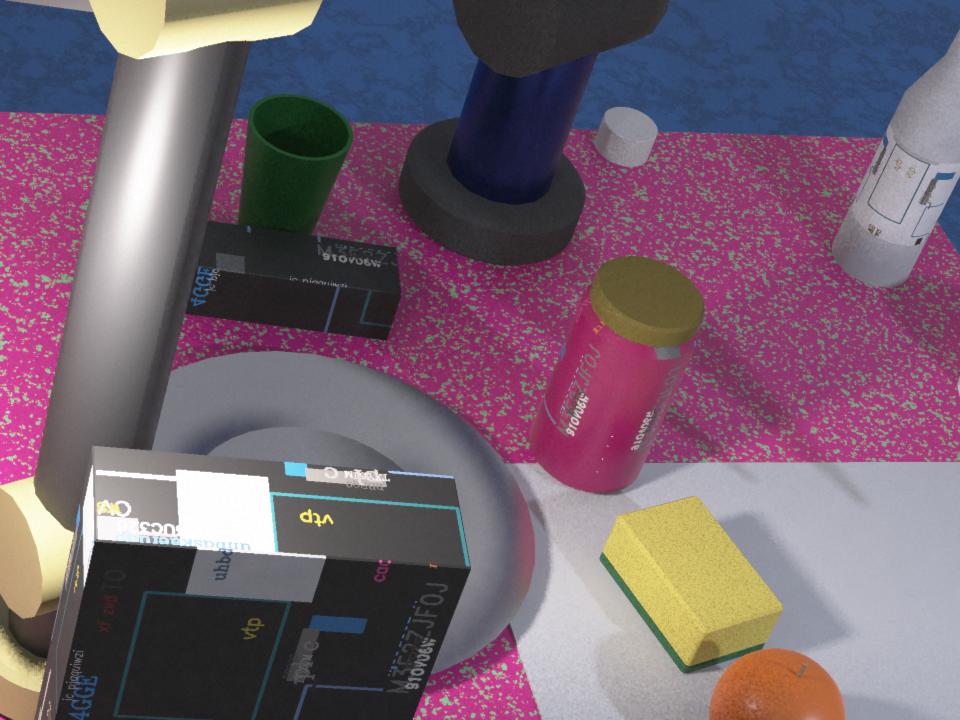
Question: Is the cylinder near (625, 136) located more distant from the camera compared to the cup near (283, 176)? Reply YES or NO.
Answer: YES.

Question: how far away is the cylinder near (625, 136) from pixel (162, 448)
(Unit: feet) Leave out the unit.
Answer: 1.6

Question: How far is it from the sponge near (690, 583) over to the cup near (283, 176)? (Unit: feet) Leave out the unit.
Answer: 1.2

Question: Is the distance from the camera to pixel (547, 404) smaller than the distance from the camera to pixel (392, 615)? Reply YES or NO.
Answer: NO.

